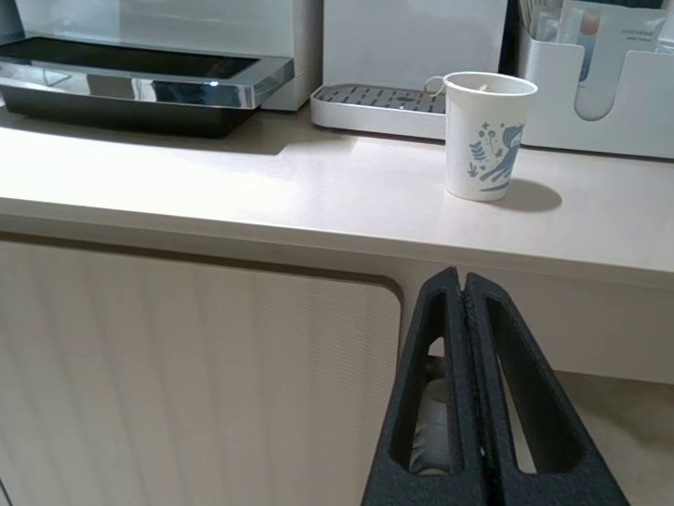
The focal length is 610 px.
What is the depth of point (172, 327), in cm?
49.7
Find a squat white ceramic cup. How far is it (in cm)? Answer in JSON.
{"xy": [489, 97], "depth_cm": 45.5}
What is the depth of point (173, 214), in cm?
44.7
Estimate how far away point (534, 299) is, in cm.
45.9
